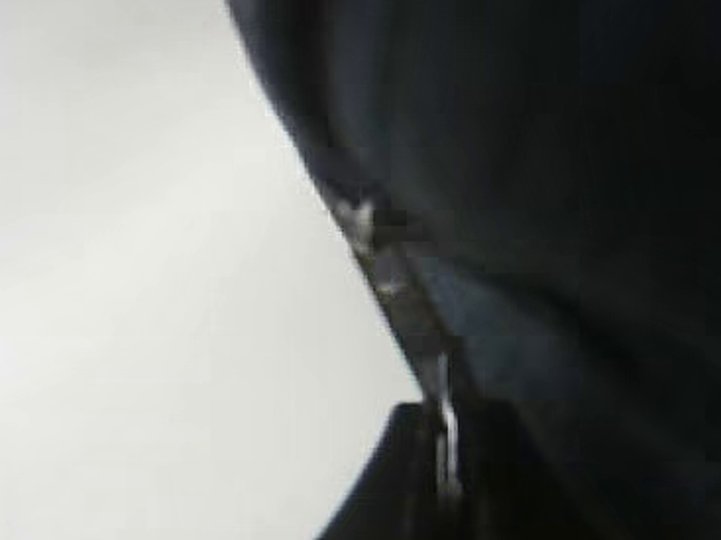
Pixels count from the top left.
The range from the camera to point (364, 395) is 18.7cm.
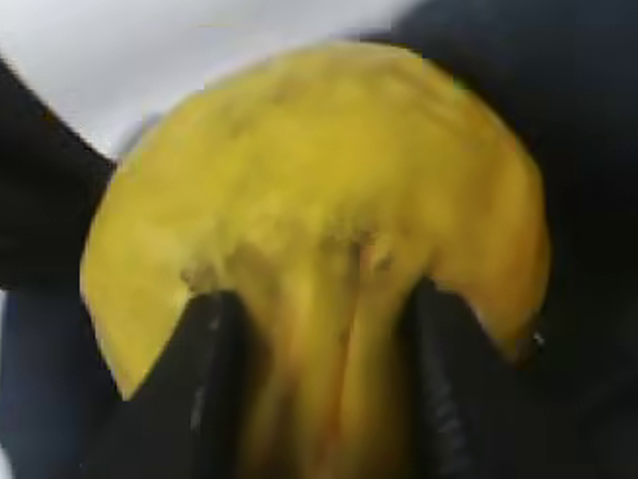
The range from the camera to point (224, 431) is 9.3cm.
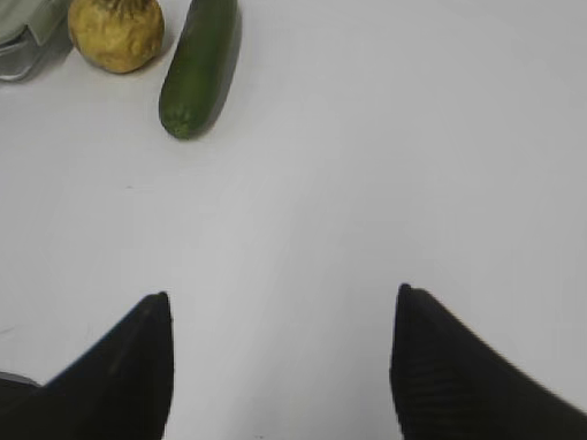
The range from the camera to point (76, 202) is 39.9cm.
